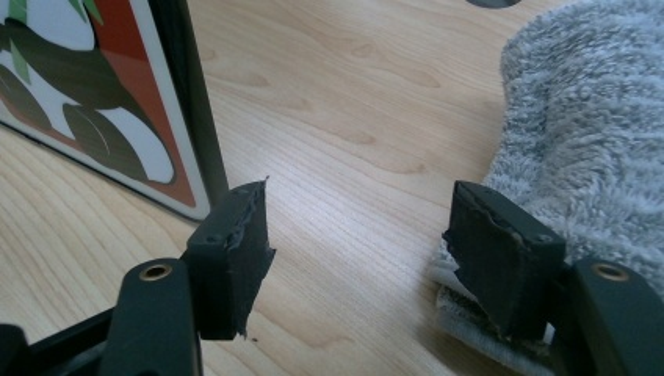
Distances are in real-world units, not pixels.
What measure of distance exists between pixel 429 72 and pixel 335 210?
4.39 inches

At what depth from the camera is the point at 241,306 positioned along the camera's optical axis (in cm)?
7.6

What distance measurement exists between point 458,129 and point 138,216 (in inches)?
7.46

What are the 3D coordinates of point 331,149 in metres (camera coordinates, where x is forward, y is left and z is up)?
(0.199, -0.001, 0.023)

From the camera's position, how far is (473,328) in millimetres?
125

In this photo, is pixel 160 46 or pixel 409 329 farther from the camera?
pixel 409 329

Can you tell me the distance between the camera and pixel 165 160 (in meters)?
0.155

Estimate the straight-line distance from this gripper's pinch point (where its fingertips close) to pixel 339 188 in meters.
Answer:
0.075

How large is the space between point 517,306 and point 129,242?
188 millimetres

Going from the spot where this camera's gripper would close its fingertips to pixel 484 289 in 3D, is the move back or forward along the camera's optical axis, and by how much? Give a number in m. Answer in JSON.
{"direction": "back", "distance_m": 0.030}

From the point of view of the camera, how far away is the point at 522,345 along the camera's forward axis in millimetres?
115

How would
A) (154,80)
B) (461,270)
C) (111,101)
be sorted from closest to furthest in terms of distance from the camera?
(461,270) < (154,80) < (111,101)

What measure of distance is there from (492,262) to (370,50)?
0.189m

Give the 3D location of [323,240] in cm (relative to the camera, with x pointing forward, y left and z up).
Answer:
(17.5, 0.4, -2.7)

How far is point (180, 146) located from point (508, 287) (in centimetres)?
12.9

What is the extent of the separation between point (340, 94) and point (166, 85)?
118 millimetres

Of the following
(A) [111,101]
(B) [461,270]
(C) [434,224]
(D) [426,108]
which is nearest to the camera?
(B) [461,270]

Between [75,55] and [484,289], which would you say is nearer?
[484,289]

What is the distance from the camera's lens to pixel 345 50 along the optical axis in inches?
9.17

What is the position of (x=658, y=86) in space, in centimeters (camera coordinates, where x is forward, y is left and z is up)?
(11.2, -10.8, 3.4)

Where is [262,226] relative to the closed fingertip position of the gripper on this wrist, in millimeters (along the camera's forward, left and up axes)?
(-19, 28, -2)

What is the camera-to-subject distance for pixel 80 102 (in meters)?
0.157

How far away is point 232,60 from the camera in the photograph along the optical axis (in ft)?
0.784

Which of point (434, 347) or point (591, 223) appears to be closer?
point (591, 223)

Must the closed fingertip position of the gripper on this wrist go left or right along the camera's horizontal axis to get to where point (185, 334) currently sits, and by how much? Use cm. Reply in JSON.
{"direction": "left", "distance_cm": 3.2}

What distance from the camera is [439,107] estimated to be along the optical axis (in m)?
0.205

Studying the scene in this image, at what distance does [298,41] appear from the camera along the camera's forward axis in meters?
0.241
